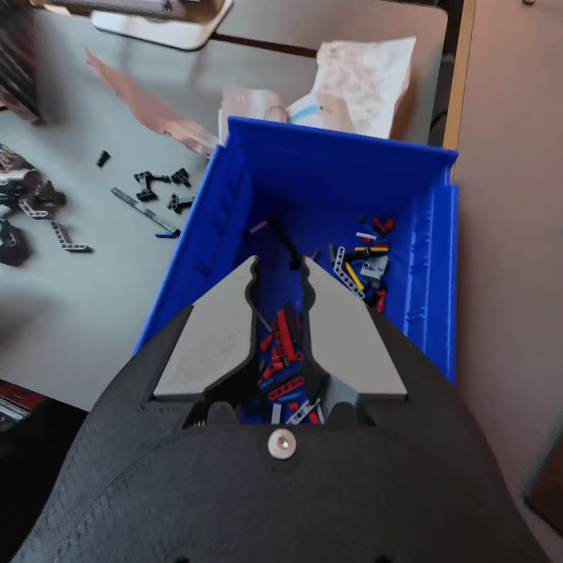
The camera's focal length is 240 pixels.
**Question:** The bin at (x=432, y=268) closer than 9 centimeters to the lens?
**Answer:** no

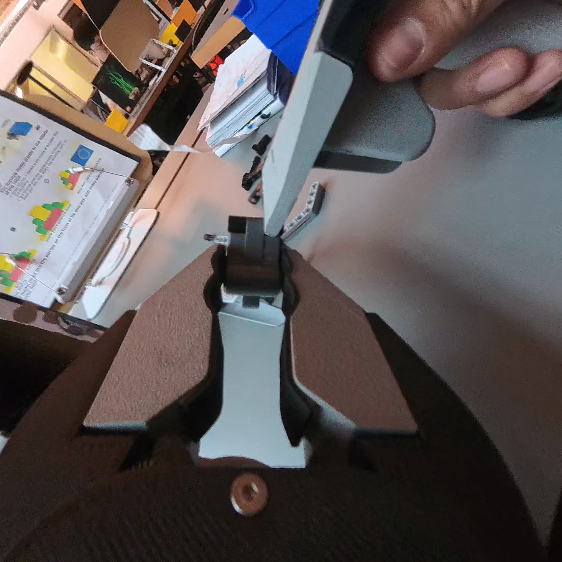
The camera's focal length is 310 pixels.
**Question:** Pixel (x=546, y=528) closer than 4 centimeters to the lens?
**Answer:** no

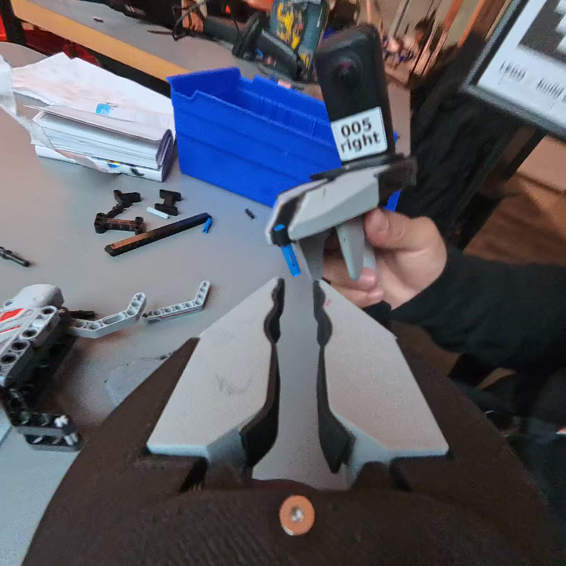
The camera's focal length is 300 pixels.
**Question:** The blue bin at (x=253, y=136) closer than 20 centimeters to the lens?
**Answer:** no

